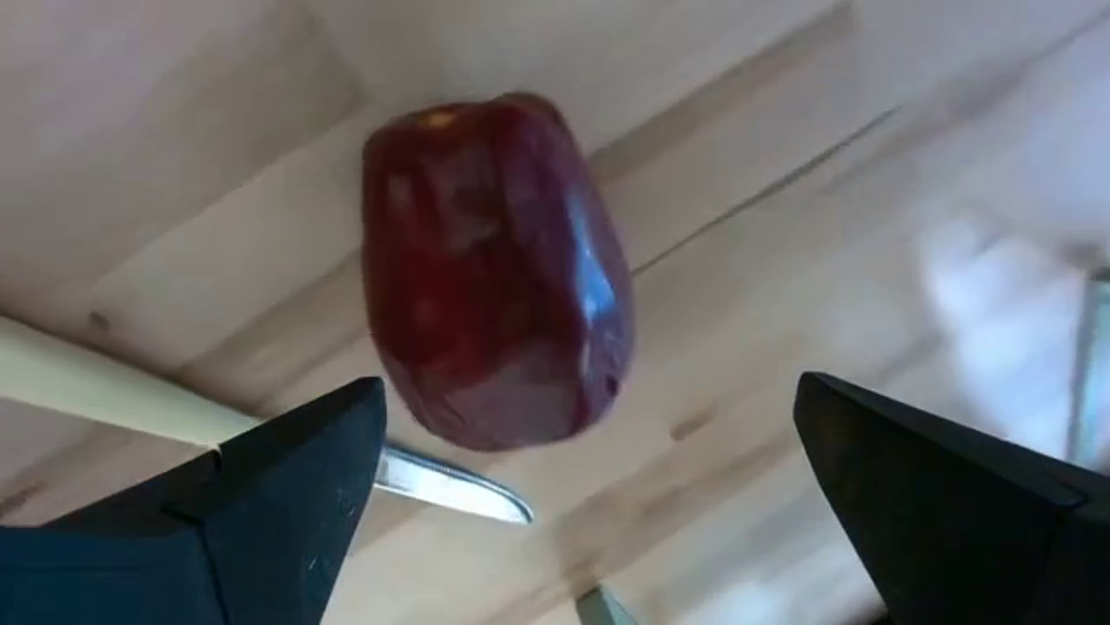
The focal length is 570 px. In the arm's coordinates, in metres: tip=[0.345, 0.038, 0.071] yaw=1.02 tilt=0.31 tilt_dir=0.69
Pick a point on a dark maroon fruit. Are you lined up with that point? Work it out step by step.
Dark maroon fruit: at (495, 268)
Going straight down, the gripper lands at: (581, 366)
Offset right in the image ≈ -0.016 m
Offset up in the image ≈ 0.023 m
Image right, in the arm's axes = (cos(yaw), sin(yaw)) = (cos(1.02), sin(1.02)) = (0.523, 0.852)
Image up, in the arm's axes = (-sin(yaw), cos(yaw)) = (-0.852, 0.523)
Move = offset right × image right + offset up × image up = -0.016 × (0.523, 0.852) + 0.023 × (-0.852, 0.523) = (-0.028, -0.002) m
Target = tip + move = (0.345, 0.038) + (-0.028, -0.002) = (0.317, 0.036) m
Distance to move = √((-0.028)² + (-0.002)²) = 0.028 m
Lined up (within 0.02 m)? 0.028 ≥ 0.02, so no
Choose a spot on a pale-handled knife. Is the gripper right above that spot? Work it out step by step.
Pale-handled knife: at (104, 391)
Going straight down, the gripper lands at: (581, 366)
Offset right in the image ≈ -0.115 m
Offset up in the image ≈ -0.023 m
Image right, in the arm's axes = (cos(yaw), sin(yaw)) = (cos(1.02), sin(1.02)) = (0.523, 0.852)
Image up, in the arm's axes = (-sin(yaw), cos(yaw)) = (-0.852, 0.523)
Move = offset right × image right + offset up × image up = -0.115 × (0.523, 0.852) + (-0.023) × (-0.852, 0.523) = (-0.041, -0.110) m
Target = tip + move = (0.345, 0.038) + (-0.041, -0.110) = (0.304, -0.072) m
Distance to move = √((-0.041)² + (-0.110)²) = 0.117 m
Lined up (within 0.02 m)? 0.117 ≥ 0.02, so no
